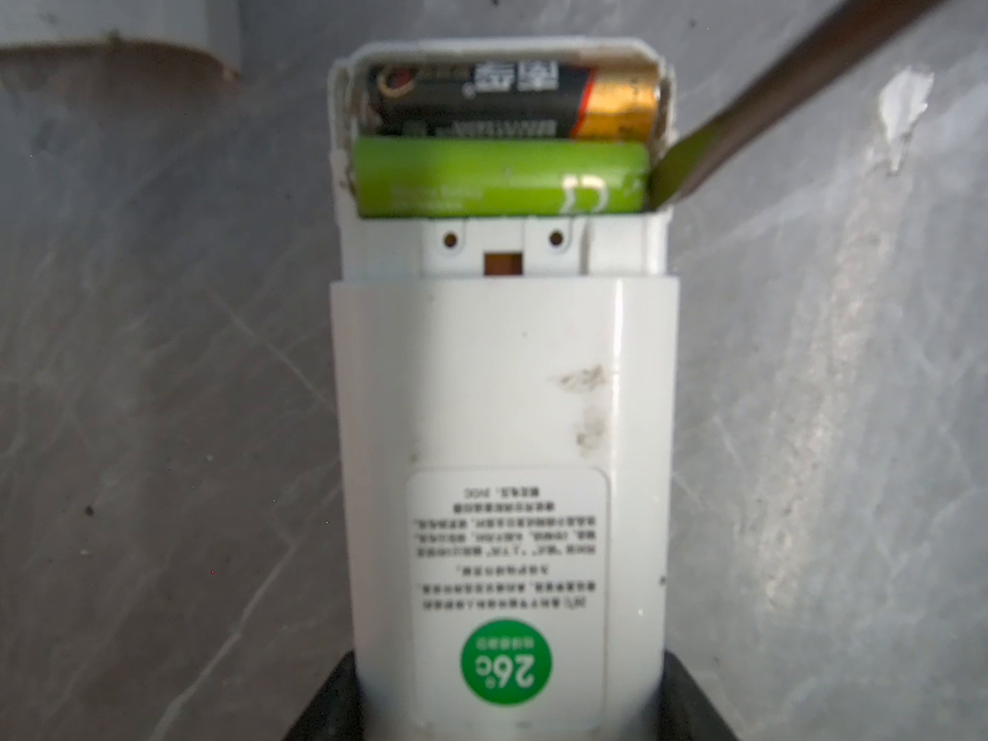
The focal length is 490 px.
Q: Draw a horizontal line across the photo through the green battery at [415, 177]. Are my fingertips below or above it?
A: below
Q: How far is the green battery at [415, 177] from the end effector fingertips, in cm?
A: 8.6 centimetres
